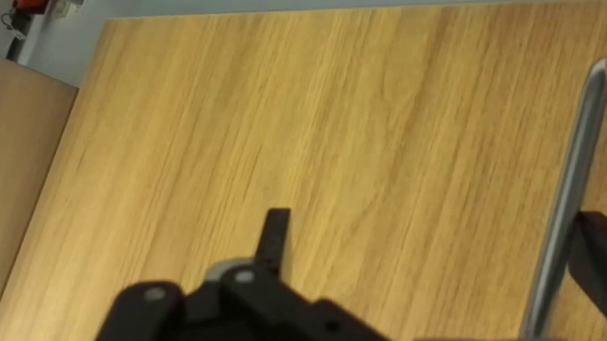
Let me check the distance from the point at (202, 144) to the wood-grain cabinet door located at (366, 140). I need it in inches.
approximately 4.7 in
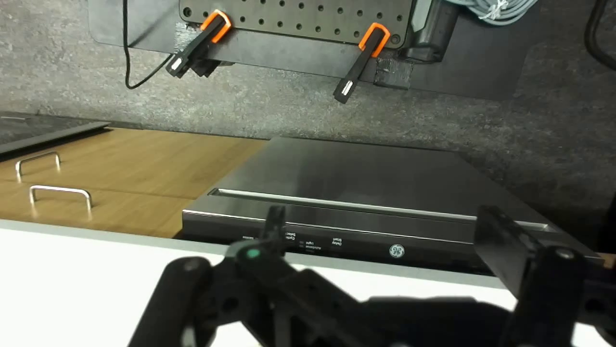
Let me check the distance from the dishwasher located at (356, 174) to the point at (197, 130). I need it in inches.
approximately 31.0 in
